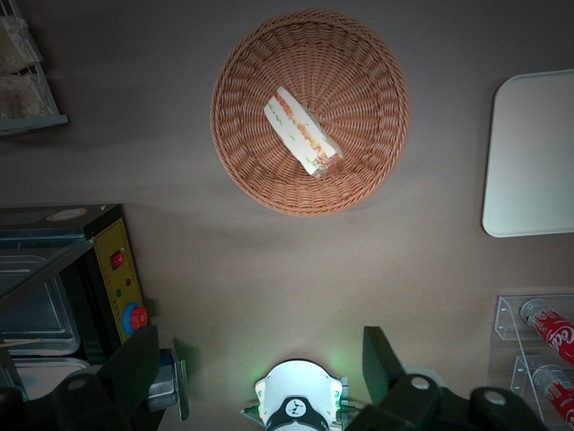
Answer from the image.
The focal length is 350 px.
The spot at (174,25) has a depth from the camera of 523 mm.
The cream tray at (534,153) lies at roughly 559 mm from the camera.
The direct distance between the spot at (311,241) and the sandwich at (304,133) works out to 229 mm.
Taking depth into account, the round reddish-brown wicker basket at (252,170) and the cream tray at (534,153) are 459 mm apart.
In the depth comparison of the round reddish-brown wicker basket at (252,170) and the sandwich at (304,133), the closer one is the sandwich.
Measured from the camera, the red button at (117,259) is 607 mm away.
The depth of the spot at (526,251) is 624 mm.
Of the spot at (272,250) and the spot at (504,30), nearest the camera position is the spot at (504,30).
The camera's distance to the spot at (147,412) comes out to 714 mm.
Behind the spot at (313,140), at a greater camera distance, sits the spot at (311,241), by 173 mm.
